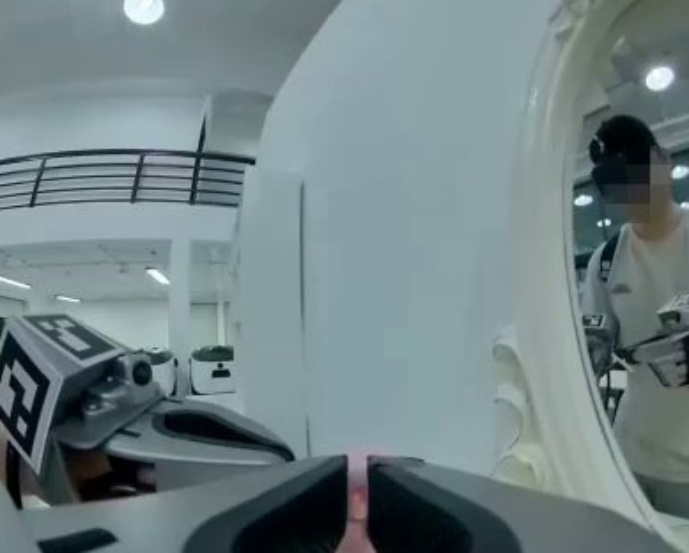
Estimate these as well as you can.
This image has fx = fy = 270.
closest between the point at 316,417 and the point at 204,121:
The point at 316,417.
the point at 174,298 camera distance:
3.00 meters.
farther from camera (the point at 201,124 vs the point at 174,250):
The point at 201,124.
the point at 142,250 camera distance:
3.29 meters.
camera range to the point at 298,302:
1.10 meters.
